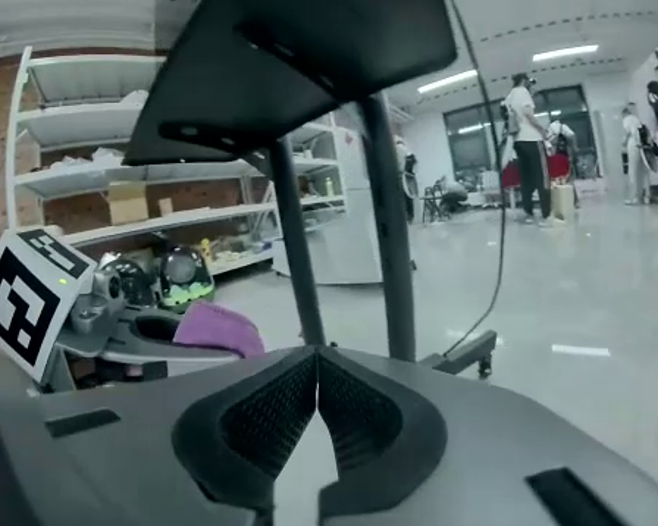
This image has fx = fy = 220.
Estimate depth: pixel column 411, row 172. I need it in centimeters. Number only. 358.4
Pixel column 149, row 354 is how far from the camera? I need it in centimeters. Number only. 11.8
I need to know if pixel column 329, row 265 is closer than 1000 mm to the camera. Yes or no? no
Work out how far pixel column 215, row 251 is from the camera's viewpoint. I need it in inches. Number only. 72.9
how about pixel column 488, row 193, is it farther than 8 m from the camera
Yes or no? no
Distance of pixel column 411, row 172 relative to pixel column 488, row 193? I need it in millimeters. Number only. 2624
